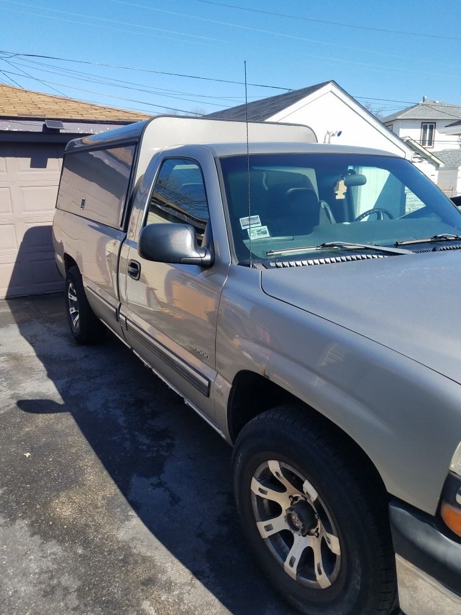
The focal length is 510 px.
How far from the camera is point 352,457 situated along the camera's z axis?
1835 millimetres

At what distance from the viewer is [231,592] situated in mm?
2391

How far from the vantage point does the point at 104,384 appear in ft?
15.5

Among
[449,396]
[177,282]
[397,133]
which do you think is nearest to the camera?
[449,396]

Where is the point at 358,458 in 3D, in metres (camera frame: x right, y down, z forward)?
(0.47, 0.55, 1.83)

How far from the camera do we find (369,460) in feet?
5.96

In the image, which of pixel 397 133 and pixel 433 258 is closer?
pixel 433 258

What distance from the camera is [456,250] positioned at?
2615mm

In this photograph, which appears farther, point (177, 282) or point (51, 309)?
point (51, 309)

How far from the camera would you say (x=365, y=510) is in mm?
1730

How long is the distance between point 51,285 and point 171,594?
695 centimetres

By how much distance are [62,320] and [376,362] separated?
19.7 feet

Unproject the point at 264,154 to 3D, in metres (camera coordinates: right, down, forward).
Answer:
(0.20, -0.92, 3.02)

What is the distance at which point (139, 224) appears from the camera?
3.57m

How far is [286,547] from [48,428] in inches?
92.8

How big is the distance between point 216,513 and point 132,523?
0.49 meters

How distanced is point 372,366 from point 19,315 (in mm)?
6561

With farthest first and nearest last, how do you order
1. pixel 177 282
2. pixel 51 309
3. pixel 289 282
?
1. pixel 51 309
2. pixel 177 282
3. pixel 289 282

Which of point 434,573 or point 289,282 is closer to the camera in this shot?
point 434,573

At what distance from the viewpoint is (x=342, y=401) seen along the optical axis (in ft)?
5.74

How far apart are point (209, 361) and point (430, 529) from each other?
141cm

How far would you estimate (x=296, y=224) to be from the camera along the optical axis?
2781 millimetres

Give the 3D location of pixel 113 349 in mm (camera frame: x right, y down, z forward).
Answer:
(-1299, 472, 5621)
